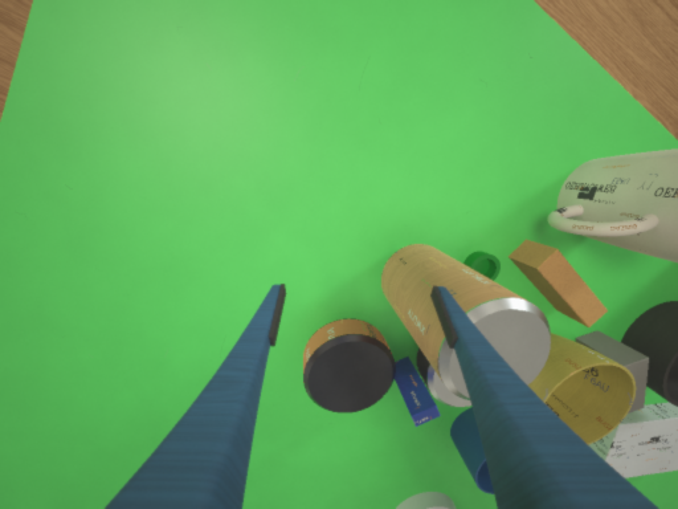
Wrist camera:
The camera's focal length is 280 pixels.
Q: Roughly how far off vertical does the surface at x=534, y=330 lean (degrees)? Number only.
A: 90
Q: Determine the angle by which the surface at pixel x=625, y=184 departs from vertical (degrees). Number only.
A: 3
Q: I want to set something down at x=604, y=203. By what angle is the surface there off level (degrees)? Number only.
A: 87
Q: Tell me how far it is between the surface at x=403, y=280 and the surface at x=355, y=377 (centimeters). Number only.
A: 10.3
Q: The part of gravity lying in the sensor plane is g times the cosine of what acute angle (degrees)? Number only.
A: 72
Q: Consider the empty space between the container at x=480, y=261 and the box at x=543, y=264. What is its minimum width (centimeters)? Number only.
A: 1.7
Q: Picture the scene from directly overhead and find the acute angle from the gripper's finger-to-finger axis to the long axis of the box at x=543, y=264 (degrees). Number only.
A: 41
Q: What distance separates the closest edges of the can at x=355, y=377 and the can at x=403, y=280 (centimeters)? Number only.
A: 2.9
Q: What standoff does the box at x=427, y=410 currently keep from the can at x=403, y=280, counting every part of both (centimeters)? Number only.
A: 5.6
